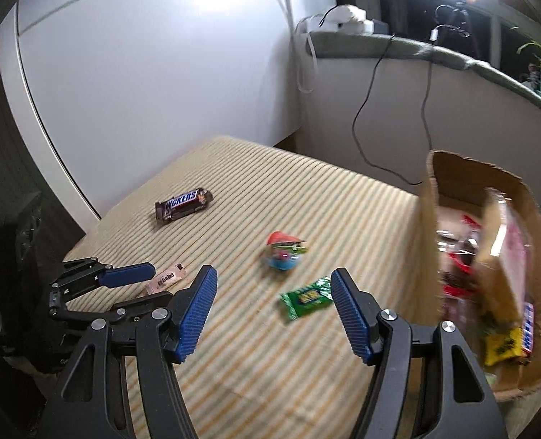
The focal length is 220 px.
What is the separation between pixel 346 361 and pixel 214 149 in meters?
0.38

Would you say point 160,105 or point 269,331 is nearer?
point 269,331

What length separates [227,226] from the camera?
0.25 m

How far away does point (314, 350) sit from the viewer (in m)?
0.15

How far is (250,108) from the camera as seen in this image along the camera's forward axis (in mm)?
499

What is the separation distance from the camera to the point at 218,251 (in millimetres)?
232

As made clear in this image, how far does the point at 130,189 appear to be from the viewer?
14.14 inches

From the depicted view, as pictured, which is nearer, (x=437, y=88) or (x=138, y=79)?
(x=138, y=79)

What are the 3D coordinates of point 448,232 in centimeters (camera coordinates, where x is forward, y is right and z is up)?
(18.9, 19.9, -1.6)

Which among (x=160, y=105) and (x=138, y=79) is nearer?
(x=138, y=79)

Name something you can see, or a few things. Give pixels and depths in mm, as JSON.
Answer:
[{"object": "cardboard box", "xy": [428, 217], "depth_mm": 178}]

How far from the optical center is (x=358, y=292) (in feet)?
0.29

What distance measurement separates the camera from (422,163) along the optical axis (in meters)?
0.47

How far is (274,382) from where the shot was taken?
0.445 ft

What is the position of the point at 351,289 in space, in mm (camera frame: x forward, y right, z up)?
(93, 37, -32)

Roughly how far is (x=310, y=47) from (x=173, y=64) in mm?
359

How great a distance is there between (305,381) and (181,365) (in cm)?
10.2

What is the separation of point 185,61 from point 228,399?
50.0cm
